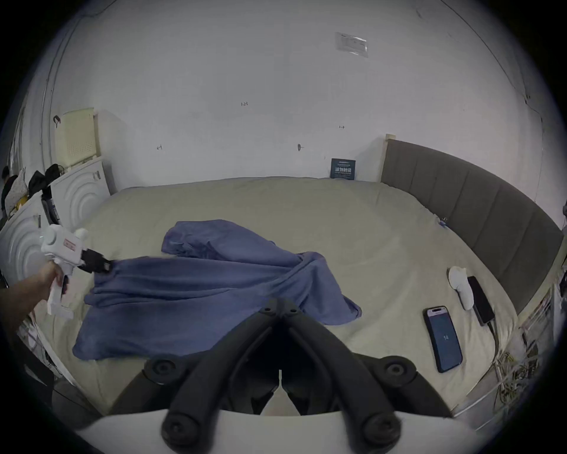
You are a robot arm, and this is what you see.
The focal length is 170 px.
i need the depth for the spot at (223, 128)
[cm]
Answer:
Around 88.0 centimetres.
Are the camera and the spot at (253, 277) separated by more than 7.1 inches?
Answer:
yes
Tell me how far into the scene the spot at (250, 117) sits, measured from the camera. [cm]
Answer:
I'd estimate 86.3 centimetres.
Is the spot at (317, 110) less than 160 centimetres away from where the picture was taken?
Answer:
yes
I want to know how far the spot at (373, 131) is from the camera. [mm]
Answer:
915 millimetres or so.
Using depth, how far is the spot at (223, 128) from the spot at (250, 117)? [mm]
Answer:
Straight line: 182 millimetres.
